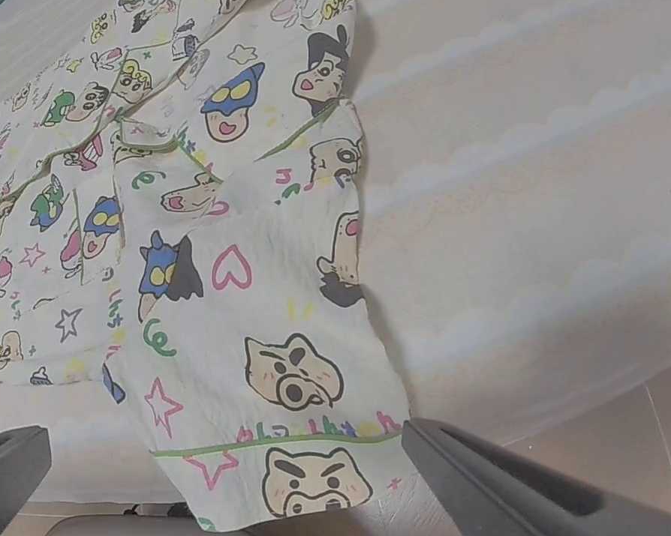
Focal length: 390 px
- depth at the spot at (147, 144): 0.237 meters.
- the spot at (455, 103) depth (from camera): 0.210 meters.
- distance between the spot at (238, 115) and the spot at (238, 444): 0.186 meters.
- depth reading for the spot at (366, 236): 0.194 meters.
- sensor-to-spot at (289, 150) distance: 0.212 meters.
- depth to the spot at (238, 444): 0.168 meters.
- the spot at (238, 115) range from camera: 0.223 meters.
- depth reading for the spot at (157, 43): 0.308 meters.
